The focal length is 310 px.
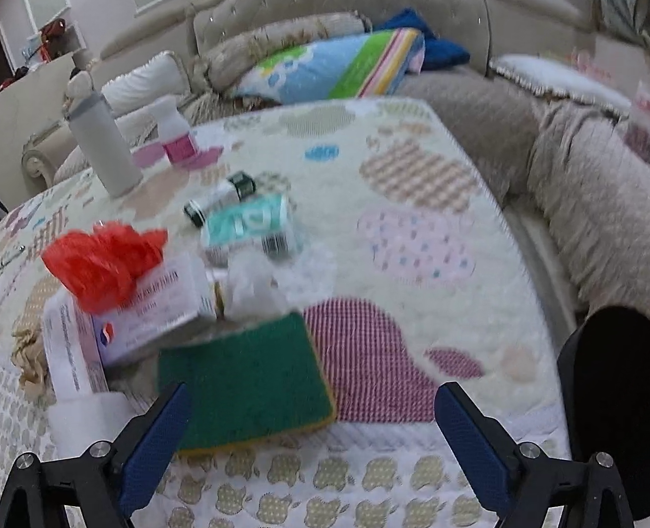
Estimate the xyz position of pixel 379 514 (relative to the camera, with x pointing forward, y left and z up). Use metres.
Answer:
(0.115, -0.030, -0.126)

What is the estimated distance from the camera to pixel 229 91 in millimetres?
894

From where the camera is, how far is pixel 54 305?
168 mm

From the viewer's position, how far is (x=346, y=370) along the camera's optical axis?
17.4cm

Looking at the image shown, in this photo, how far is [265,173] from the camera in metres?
0.338

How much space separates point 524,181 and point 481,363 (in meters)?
1.068

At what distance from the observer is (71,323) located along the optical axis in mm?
163

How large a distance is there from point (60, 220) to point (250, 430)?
0.544m

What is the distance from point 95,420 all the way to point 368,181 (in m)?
0.306

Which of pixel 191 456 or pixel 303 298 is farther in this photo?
pixel 303 298

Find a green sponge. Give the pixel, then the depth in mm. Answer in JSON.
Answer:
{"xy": [246, 385], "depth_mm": 147}

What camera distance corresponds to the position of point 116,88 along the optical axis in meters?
1.306

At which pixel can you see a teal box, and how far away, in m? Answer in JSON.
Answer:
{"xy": [251, 225], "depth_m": 0.237}

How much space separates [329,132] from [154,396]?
367 mm

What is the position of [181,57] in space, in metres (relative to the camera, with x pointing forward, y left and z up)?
(1.290, 0.762, 1.190)

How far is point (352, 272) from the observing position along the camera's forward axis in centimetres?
22.4

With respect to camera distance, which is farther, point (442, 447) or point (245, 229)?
point (245, 229)

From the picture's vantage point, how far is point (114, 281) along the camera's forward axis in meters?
0.146

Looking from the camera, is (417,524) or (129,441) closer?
(129,441)
